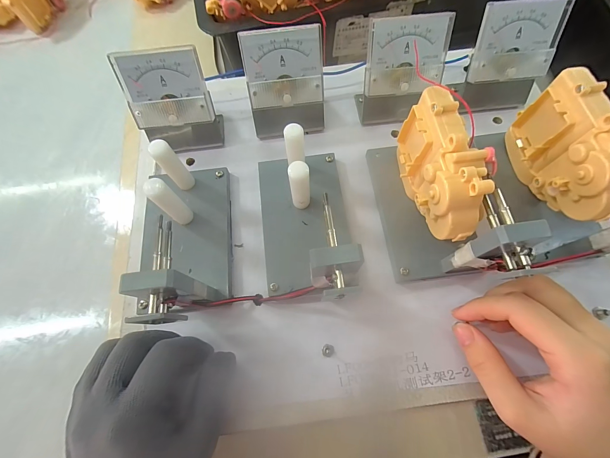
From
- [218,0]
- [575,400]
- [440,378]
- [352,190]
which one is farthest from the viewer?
[218,0]

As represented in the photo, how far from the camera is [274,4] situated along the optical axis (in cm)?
30.5

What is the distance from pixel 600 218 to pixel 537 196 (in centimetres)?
5.3

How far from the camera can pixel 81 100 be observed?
38.4 cm

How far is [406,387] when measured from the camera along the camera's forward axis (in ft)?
0.645

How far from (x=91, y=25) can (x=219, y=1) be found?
29.7 centimetres

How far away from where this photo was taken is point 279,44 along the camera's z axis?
22.3 centimetres

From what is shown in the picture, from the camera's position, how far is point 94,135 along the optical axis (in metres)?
0.377

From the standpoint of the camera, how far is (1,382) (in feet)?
0.895

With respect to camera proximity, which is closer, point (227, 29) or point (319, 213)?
point (319, 213)

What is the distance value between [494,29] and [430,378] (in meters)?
0.275

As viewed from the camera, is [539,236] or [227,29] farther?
[227,29]

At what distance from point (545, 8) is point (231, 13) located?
0.280m

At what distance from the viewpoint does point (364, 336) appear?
0.210 meters

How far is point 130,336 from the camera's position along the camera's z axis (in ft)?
0.572

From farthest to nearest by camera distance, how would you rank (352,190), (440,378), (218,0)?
1. (218,0)
2. (352,190)
3. (440,378)

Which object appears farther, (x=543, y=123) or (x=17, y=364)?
(x=17, y=364)

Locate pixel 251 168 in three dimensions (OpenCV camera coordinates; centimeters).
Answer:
(-4.9, -5.6, 26.4)

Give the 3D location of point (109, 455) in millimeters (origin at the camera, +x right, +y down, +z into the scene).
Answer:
(-99, 115, 144)

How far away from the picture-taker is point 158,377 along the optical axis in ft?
0.543

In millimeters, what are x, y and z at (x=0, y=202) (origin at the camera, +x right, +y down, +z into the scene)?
(-354, -31, 330)

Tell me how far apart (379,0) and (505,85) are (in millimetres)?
168
